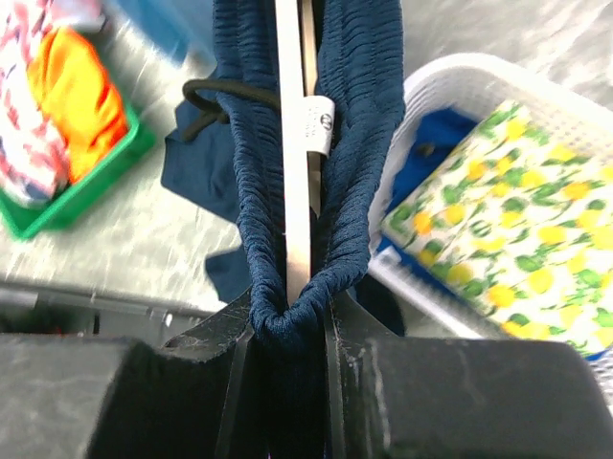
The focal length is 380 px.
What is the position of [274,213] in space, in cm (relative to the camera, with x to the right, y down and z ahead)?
(-1.4, -0.5, 12.9)

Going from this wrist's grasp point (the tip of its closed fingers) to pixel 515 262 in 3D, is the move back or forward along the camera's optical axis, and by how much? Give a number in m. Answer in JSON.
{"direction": "forward", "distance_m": 0.202}

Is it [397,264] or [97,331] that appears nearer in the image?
[397,264]

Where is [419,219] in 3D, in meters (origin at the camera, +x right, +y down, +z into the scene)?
(0.107, -0.008, 0.384)

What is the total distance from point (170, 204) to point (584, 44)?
0.553 m

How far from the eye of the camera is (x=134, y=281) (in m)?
0.542

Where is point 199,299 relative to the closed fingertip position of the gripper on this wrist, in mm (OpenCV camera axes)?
(-152, 81, 366)

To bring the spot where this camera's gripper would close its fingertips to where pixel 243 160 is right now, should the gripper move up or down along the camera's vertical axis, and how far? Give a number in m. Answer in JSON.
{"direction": "up", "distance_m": 0.042}

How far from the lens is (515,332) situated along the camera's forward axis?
0.344 metres

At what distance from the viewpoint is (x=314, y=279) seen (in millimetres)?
111

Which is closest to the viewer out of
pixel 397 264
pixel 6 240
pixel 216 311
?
pixel 216 311

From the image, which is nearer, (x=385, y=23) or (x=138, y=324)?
(x=385, y=23)

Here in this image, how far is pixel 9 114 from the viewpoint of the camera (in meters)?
0.537

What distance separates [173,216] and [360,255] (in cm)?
46.9

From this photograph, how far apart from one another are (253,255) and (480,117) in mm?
388

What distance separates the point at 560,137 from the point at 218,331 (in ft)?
1.321

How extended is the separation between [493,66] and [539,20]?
146mm

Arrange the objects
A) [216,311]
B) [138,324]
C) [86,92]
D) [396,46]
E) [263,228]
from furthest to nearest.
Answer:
[138,324]
[86,92]
[396,46]
[263,228]
[216,311]

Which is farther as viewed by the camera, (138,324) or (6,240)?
(6,240)

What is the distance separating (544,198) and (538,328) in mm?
129

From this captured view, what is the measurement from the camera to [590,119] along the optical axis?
1.111 feet

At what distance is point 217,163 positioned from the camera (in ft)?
1.607

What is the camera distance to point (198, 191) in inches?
20.19

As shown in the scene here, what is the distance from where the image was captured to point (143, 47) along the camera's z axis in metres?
0.561

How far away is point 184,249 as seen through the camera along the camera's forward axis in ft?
1.726

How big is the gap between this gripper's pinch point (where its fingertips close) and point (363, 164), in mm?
49

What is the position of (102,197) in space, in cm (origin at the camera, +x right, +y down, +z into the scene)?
(-31.8, -4.6, 56.2)
